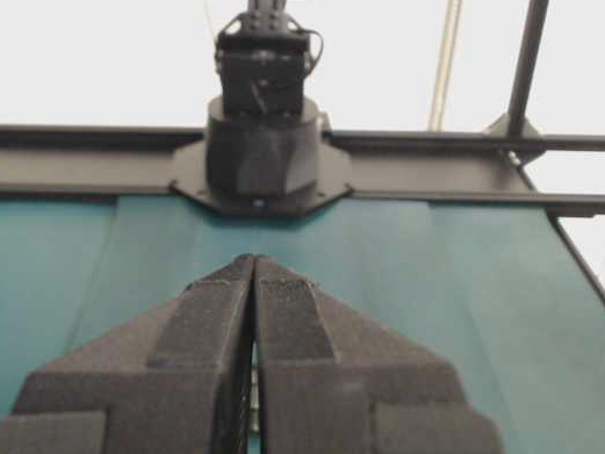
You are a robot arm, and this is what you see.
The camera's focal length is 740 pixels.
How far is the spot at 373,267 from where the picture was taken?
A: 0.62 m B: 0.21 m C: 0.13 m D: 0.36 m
A
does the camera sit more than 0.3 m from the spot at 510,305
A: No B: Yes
B
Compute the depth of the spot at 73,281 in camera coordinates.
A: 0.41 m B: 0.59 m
B
